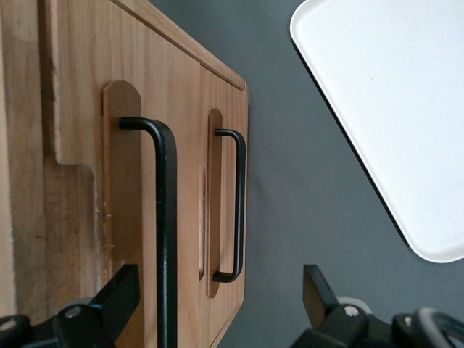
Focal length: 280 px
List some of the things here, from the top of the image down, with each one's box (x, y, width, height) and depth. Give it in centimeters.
- white tray: [291, 0, 173, 262], 35.8 cm
- wooden cabinet: [0, 0, 248, 347], 13.5 cm

